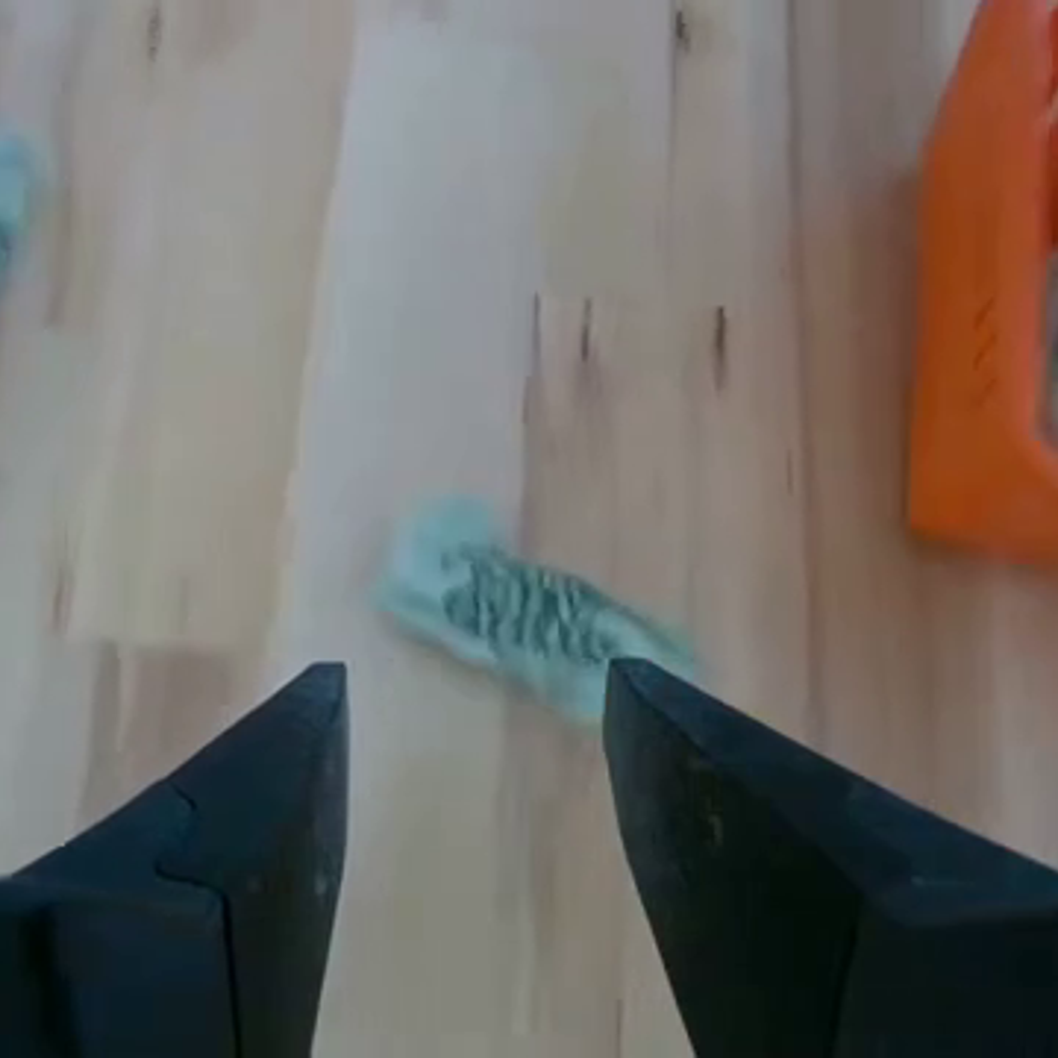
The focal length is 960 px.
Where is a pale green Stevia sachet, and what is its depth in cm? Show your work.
Pixel: (521, 618)
Edges: (500, 673), (566, 573)
Size in the image = √((566 − 500)² + (673 − 573)²) = 120 px
Real size ≈ 2.1 cm
Distance from the camera = focal length × real size ÷ size in the image = 960 × 2.1 ÷ 120 = 16.8 cm
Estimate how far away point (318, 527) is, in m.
0.18
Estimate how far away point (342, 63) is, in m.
0.21
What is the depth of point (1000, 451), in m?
0.13
